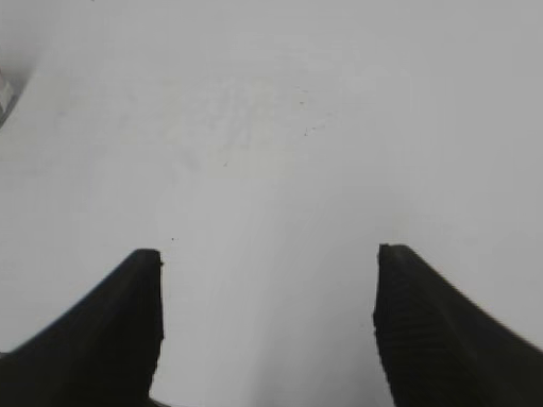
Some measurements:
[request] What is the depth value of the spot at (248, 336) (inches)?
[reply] about 13.3 in
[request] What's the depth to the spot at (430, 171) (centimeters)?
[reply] about 40.8 cm
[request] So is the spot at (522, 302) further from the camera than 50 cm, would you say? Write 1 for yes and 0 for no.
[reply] 0
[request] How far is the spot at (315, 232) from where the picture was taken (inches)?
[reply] about 14.9 in
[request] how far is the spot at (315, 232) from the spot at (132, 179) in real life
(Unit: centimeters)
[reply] about 15.0 cm
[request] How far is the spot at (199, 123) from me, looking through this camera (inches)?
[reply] about 17.5 in
